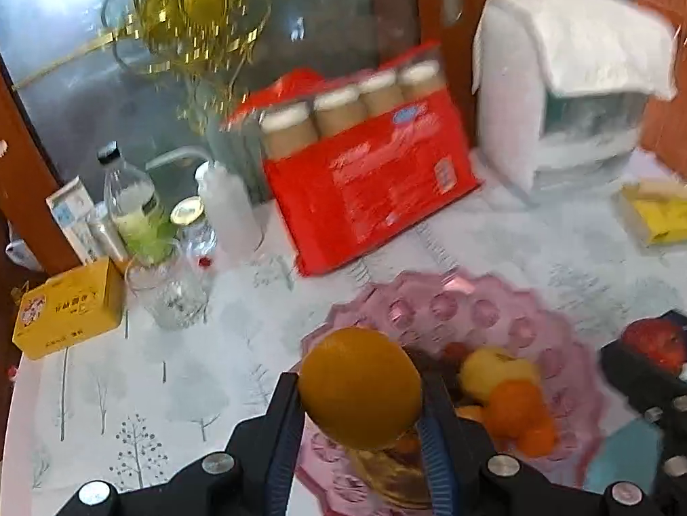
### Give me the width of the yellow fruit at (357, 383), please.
Roughly 33 mm.

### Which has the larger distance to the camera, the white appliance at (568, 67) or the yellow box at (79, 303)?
The yellow box.

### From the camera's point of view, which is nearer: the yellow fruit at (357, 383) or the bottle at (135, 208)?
The yellow fruit.

